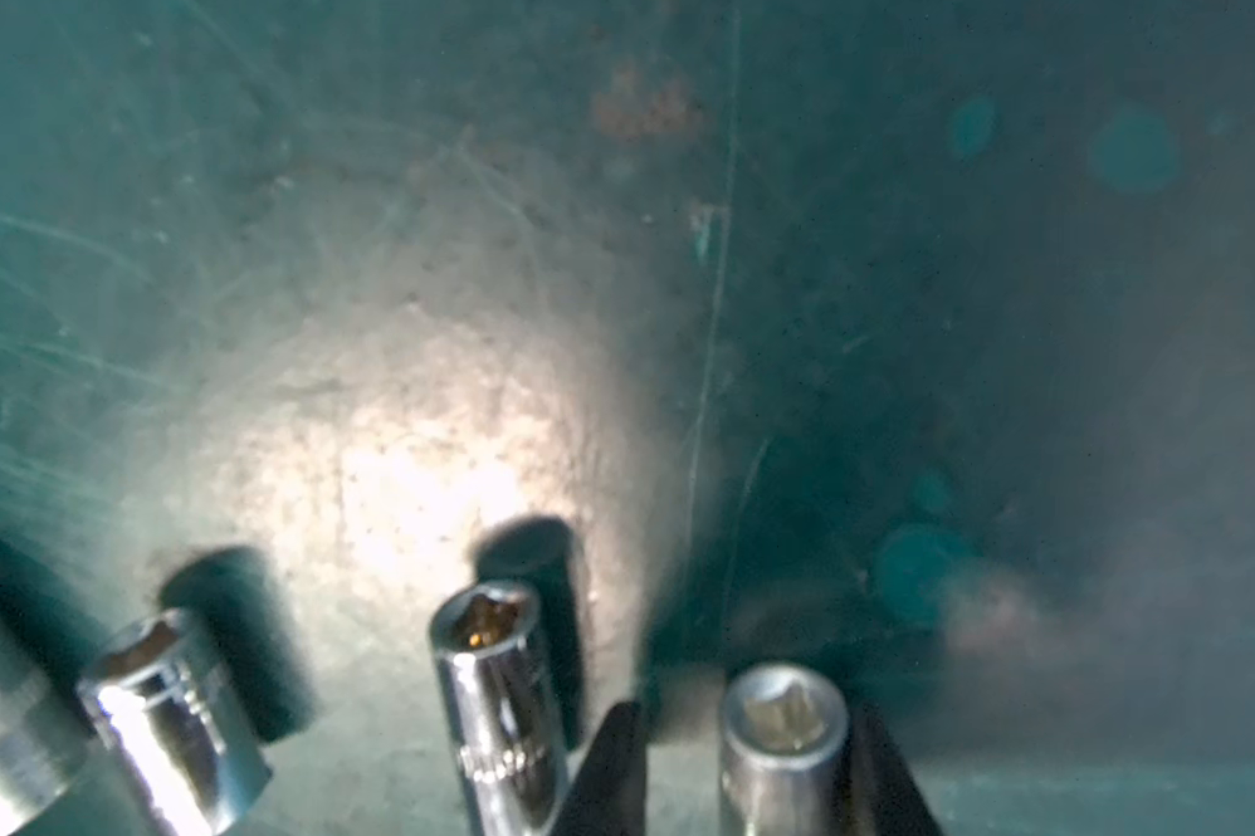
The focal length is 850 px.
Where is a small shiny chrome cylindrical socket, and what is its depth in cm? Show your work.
Location: (784, 710)
Endpoints: (719, 789), (844, 789)
Size in pixels = 844 - 719 = 125 px
Actual size ≈ 1.3 cm
Depth = focal length * actual size / size in pixels = 850 * 1.3 / 125 = 8.8 cm
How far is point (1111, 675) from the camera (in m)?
0.090
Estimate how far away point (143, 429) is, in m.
0.090
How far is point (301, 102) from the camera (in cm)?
7.9
